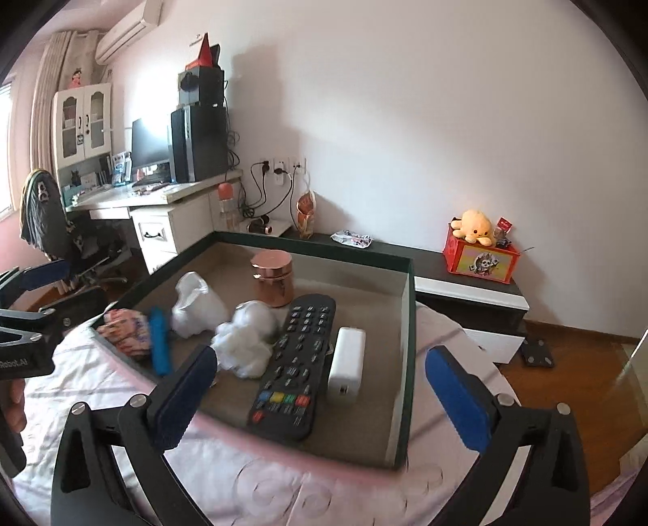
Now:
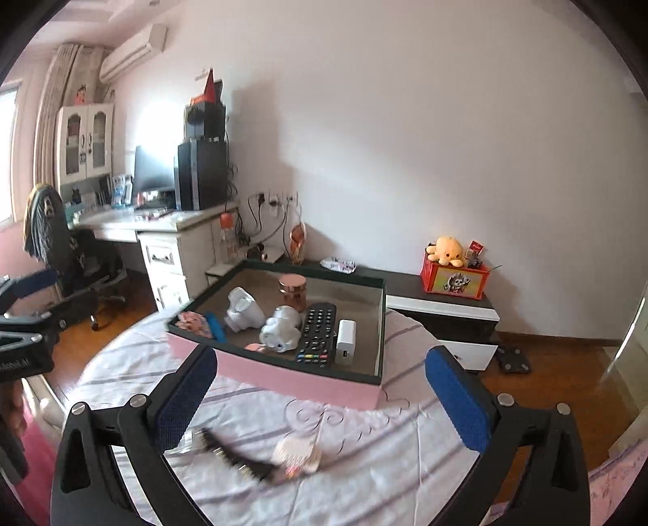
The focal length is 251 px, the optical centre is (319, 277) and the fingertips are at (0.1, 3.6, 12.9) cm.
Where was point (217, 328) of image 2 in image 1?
[158, 333]
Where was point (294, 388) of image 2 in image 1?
[254, 447]
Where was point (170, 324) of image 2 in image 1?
[93, 328]
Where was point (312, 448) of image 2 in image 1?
out of view
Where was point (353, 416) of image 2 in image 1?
[348, 498]
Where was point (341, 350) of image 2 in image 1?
[337, 386]
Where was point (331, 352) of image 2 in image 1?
[317, 389]
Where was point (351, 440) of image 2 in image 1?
out of view
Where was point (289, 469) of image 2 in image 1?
out of view
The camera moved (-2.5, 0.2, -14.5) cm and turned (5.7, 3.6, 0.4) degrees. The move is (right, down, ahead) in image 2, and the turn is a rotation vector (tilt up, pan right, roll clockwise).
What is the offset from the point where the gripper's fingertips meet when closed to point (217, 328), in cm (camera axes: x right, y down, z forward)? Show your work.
In image 1: (158, 333)
Lens distortion: too large to triangulate
Estimated depth ≈ 33.4 cm
Right of the camera ≈ -14.6 cm
Down from the camera ≈ 7.4 cm
Offset = (right, down, depth) - fingertips = (-14.6, 7.4, 33.4) - (0.1, 3.6, 12.9) = (-14.7, 3.8, 20.5) cm
Would closing now pinch that exact spot? no
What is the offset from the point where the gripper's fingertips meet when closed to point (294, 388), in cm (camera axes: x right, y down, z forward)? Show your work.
In image 1: (254, 447)
Lens distortion: too large to triangulate
Estimated depth ≈ 26.1 cm
Right of the camera ≈ -2.8 cm
Down from the camera ≈ 12.5 cm
Offset = (right, down, depth) - fingertips = (-2.8, 12.5, 26.1) - (0.1, 3.6, 12.9) = (-2.9, 8.9, 13.2) cm
Would closing now pinch that exact spot? no
